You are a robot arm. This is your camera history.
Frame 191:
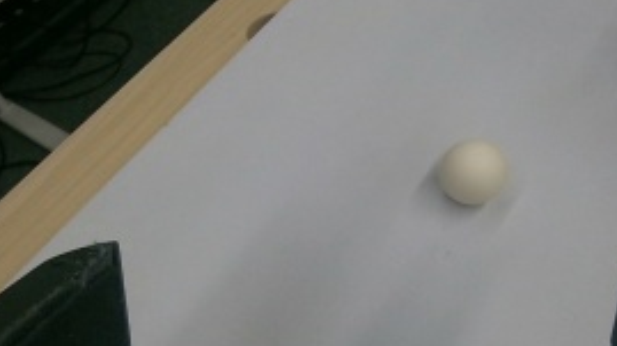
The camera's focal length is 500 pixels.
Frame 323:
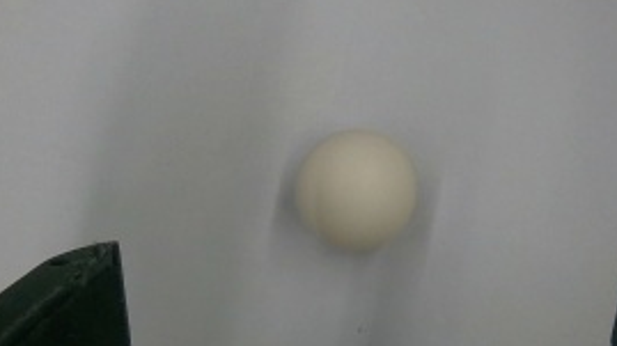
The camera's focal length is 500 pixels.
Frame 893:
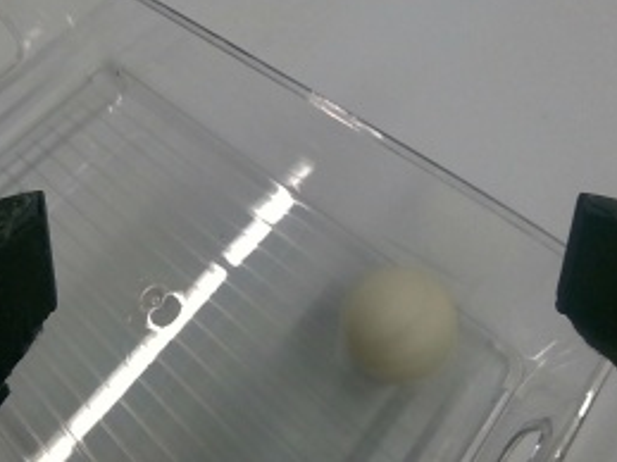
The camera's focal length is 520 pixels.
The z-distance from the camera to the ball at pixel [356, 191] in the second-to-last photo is 15.3 cm.
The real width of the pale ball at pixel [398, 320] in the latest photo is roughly 3.6 cm.
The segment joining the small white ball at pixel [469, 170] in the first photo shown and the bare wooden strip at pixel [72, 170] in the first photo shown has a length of 33.0 cm.
